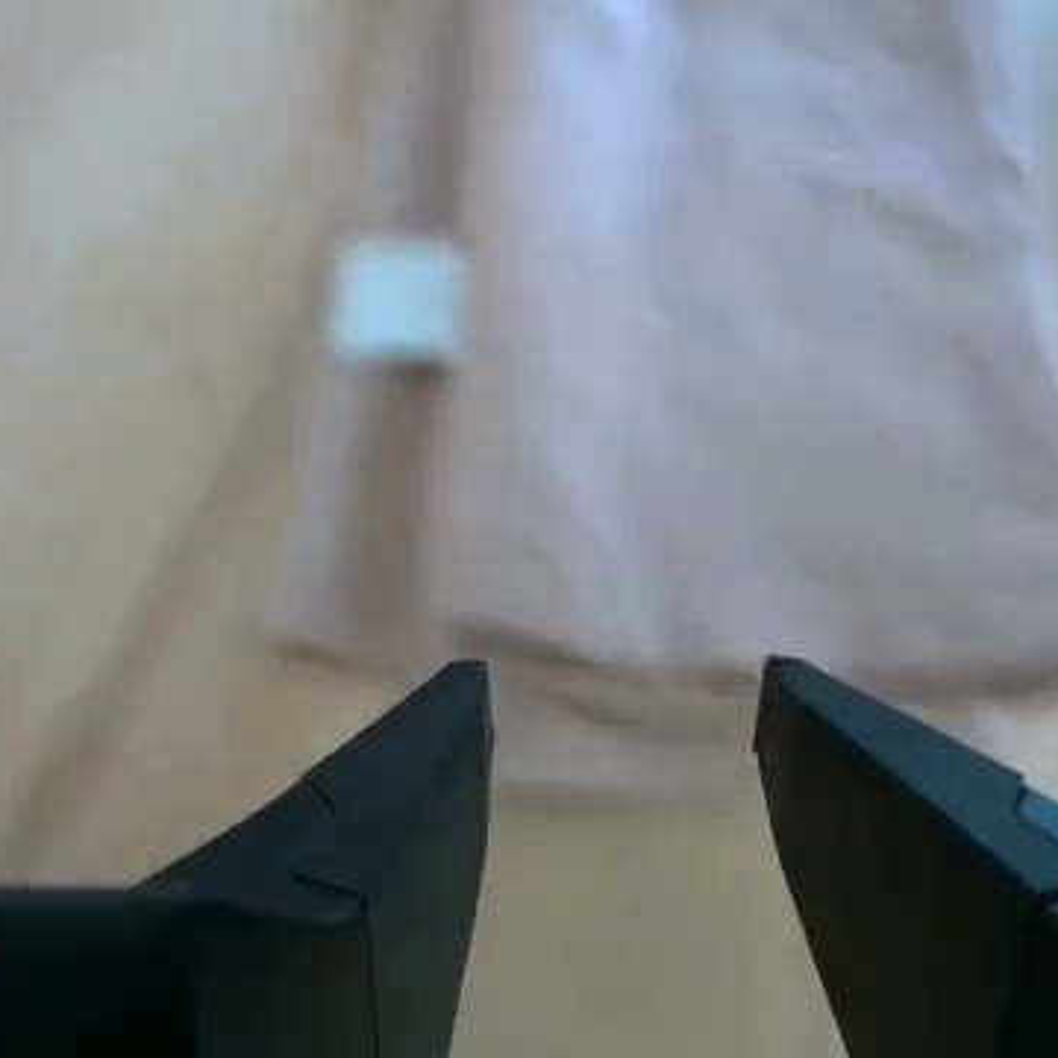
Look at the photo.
**Does the small white label at (401, 304) measure less than 1 cm from side to side? (yes/no)**
No.

